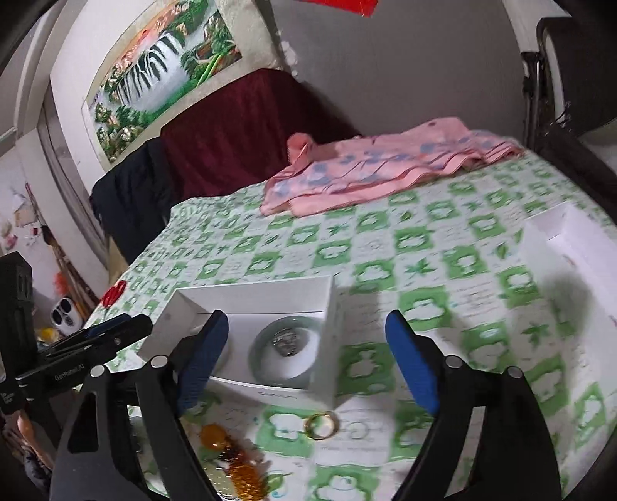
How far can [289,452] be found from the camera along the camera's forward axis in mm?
118

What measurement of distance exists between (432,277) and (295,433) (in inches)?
6.82

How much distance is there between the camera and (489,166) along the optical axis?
0.304m

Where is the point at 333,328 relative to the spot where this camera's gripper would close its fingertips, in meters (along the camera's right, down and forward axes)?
(0.018, 0.017, 0.032)

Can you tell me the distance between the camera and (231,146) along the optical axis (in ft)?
1.820

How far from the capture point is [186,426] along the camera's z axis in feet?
0.481

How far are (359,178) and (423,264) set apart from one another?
0.225 meters

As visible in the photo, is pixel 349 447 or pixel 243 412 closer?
pixel 349 447

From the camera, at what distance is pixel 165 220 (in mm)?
856

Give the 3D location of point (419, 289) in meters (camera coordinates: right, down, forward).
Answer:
(0.100, 0.033, 0.191)

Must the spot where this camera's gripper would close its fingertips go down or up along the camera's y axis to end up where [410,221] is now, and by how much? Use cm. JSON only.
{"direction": "up", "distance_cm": 7.5}

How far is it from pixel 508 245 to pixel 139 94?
1.212 metres

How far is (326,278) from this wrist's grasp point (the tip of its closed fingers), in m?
0.059

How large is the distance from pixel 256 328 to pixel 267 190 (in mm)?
333

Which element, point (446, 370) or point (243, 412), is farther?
point (243, 412)

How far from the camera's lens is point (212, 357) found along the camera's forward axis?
89 millimetres

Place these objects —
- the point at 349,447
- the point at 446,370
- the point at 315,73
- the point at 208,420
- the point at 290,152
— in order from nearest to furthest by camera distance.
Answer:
the point at 446,370 < the point at 349,447 < the point at 208,420 < the point at 290,152 < the point at 315,73

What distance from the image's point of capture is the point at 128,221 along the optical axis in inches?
31.97

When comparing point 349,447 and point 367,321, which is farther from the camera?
point 367,321

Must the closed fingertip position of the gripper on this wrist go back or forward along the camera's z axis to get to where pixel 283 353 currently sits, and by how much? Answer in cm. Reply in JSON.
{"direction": "forward", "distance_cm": 5.7}

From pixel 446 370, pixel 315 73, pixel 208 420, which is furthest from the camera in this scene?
pixel 315 73

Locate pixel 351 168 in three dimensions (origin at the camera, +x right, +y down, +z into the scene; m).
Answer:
(0.085, -0.158, 0.420)

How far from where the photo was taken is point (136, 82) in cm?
59.9

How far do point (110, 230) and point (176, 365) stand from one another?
3.797ft

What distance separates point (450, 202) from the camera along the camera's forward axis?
10.67 inches

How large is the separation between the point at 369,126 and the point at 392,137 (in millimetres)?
98

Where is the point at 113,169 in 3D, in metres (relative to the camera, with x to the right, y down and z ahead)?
(-0.866, -0.373, 0.756)
